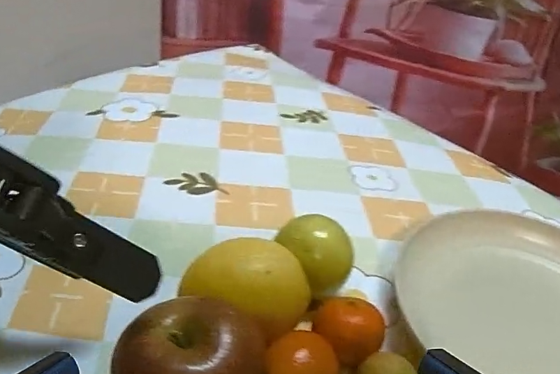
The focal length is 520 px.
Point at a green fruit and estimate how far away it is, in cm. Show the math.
Pixel: (316, 240)
Edge pixels: (296, 217), (343, 280)
Apparent span = √((343 − 296)² + (280 − 217)²) = 79 px
True span ≈ 4.3 cm
Distance from the camera = focal length × true span ÷ apparent span = 520 × 4.3 ÷ 79 = 28.3 cm
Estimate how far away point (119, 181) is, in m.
0.381
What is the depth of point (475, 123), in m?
0.924
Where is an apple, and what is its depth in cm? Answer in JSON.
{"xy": [188, 360], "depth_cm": 18.7}
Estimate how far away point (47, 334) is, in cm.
25.7
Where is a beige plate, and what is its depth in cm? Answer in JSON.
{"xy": [503, 291], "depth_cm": 30.5}
